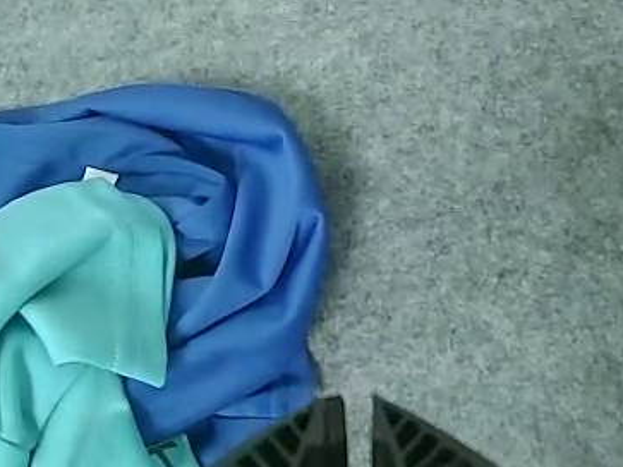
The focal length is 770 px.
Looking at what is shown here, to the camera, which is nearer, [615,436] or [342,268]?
[615,436]

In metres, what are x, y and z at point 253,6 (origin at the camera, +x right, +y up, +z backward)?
(-0.024, 0.094, -0.336)

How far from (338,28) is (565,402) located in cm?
17.5

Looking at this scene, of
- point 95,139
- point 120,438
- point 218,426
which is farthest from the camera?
point 95,139

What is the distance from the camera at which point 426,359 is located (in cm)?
29.2

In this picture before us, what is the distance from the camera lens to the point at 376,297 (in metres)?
0.301

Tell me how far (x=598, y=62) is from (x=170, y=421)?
0.686 ft

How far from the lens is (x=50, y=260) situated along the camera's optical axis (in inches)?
10.32

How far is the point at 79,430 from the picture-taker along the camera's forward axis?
25.0 centimetres

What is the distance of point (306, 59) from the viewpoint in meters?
0.326

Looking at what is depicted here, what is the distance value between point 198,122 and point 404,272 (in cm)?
9.7

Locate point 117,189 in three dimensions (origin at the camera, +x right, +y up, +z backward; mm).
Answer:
(-70, 16, -294)

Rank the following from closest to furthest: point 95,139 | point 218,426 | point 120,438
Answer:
point 120,438 < point 218,426 < point 95,139

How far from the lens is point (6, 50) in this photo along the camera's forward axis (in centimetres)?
35.7

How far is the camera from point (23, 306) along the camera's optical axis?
0.252m

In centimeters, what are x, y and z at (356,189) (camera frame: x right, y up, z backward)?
(1.8, 1.7, -31.2)

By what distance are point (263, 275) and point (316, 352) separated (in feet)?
0.153

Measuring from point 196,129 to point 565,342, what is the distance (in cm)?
16.2

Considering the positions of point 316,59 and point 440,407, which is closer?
point 440,407

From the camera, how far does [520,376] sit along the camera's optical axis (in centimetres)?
28.4

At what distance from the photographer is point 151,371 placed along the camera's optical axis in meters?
0.253

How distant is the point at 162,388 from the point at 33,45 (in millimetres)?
175
